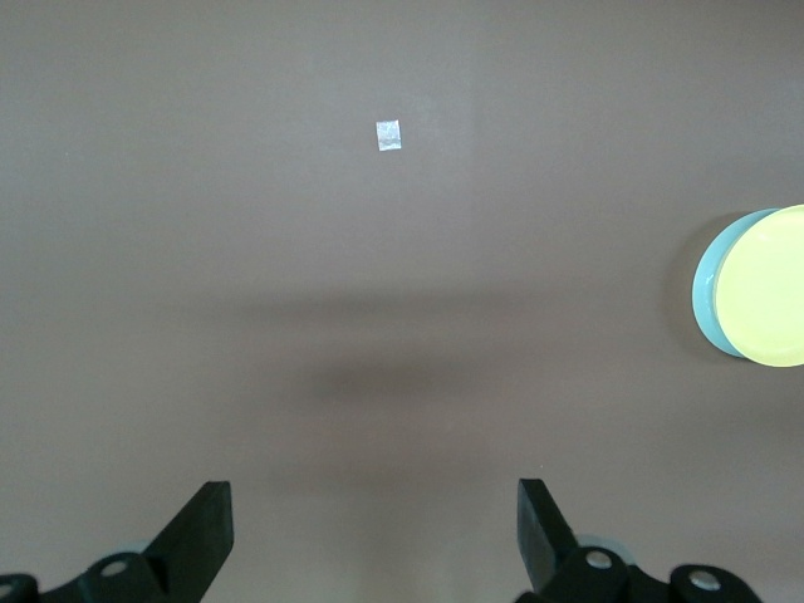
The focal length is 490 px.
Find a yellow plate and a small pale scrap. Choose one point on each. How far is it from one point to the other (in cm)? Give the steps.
Yellow plate: at (760, 277), depth ≈ 54.0 cm
Small pale scrap: at (390, 138), depth ≈ 52.1 cm
Difference across the image ≈ 43.9 cm
Depth difference = 54.0 - 52.1 = 1.9 cm
Straight-line distance = sqrt(difference across the image^2 + depth difference^2) = sqrt(43.9^2 + 1.9^2) = 43.9 cm
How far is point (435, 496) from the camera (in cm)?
62.5
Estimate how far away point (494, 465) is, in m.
0.62
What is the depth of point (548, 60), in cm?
50.9
